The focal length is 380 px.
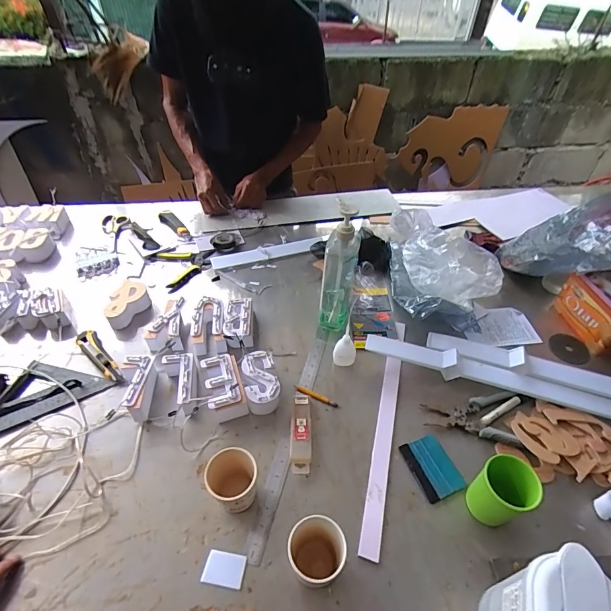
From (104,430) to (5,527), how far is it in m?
0.18

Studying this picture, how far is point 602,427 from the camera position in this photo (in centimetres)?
70.1

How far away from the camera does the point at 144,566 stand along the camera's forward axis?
541 mm

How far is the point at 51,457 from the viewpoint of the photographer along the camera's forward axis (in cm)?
64.4

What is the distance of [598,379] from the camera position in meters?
0.77

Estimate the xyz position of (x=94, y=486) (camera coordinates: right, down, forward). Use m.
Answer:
(-0.336, 0.288, 0.610)

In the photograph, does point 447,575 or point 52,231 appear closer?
point 447,575

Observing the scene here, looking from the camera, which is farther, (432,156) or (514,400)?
(432,156)

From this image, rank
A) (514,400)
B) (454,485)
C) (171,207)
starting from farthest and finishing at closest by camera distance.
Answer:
(171,207), (514,400), (454,485)

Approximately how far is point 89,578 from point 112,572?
3.0cm

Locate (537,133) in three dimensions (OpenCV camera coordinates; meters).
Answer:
(1.224, -0.910, 2.021)

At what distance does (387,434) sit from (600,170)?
2.45 meters

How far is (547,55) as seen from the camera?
175.5cm

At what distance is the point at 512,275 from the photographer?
3.419ft

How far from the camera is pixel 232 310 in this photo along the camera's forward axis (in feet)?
2.72

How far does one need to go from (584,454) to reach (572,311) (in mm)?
345

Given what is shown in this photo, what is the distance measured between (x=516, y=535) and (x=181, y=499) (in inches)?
20.30

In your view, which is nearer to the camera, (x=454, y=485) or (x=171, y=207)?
(x=454, y=485)

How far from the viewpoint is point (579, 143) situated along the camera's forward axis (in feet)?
6.95

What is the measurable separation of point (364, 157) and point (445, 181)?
0.53 metres

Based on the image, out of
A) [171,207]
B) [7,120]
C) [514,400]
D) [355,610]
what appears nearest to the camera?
[355,610]

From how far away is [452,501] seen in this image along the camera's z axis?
617 mm

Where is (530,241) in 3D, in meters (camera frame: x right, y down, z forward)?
(0.526, -0.149, 0.894)
